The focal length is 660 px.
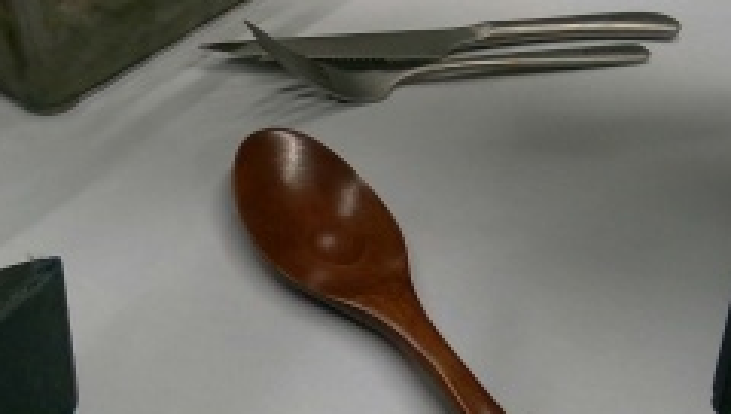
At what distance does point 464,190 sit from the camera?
0.726 feet

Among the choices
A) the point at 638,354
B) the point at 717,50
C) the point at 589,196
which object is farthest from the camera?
the point at 717,50

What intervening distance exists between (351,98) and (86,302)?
0.124 m

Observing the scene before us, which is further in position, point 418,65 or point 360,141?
point 418,65

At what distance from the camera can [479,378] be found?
16.8cm

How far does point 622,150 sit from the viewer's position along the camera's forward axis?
0.829 feet

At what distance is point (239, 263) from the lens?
185 millimetres

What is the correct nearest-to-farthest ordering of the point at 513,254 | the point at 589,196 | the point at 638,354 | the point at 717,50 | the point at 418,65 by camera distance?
1. the point at 638,354
2. the point at 513,254
3. the point at 589,196
4. the point at 418,65
5. the point at 717,50

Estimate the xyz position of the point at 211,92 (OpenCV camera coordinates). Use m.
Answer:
(-0.057, -0.042, 0.241)

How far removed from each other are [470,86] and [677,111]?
0.287 ft

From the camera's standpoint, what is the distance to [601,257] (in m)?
0.208

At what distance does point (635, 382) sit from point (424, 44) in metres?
0.162

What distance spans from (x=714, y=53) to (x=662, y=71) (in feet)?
0.135

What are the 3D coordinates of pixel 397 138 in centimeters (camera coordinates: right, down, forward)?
(1.1, -2.4, 23.8)

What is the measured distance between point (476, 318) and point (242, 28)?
0.164 meters

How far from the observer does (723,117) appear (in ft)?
0.920

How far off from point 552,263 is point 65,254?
0.466 ft

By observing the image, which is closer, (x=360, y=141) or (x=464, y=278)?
(x=464, y=278)

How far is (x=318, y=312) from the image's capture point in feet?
0.577

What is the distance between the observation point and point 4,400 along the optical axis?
0.232 feet

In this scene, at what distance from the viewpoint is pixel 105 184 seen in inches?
7.87

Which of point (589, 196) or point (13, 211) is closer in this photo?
point (13, 211)

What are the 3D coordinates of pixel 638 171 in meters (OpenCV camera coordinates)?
(0.098, -0.012, 0.243)
